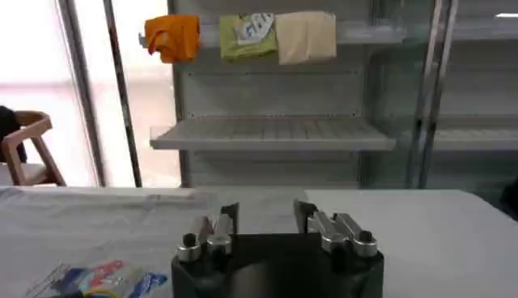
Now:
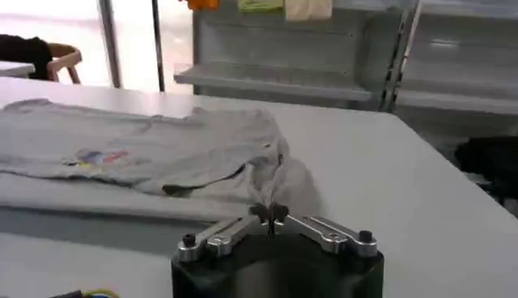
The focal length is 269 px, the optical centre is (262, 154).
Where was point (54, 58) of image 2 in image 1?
[21, 127]
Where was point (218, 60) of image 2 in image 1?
[206, 114]
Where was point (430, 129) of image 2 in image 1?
[463, 169]
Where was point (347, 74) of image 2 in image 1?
[357, 116]
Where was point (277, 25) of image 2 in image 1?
[269, 70]
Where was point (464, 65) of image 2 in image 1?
[493, 94]
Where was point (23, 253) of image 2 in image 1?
out of view
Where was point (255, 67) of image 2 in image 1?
[248, 119]
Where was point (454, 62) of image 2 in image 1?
[480, 91]
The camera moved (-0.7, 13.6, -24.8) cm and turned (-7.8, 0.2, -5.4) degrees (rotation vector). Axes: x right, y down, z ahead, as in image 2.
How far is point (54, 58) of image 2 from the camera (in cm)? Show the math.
In image 1: (21, 127)
Lens distortion: small
Without the rotation = (21, 127) rotated by (7.8, -0.2, 5.4) degrees = (18, 66)
Disparity in x = 18 - 54 = -36 px
Pixels from centre = 18 - 262 = -244 px
Depth = (focal length × move right - pixels from centre × move ahead) / disparity = (269 × (-0.7) - (-244) × (-24.8)) / (-36) = (-188.3 - 6051.2) / (-36) = -6239.5 / (-36) = 173.3 cm
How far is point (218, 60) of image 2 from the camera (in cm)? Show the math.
In image 1: (206, 114)
Lens distortion: small
Without the rotation = (206, 114) rotated by (7.8, -0.2, 5.4) degrees = (209, 70)
Disparity in y = 70 - 60 = 10 px
Pixels from centre = 70 - 154 = -84 px
Depth = (focal length × move down - pixels from centre × move ahead) / disparity = (269 × 13.6 - (-84) × (-24.8)) / 10 = (3658.4 - 2083.2) / 10 = 1575.2 / 10 = 157.5 cm
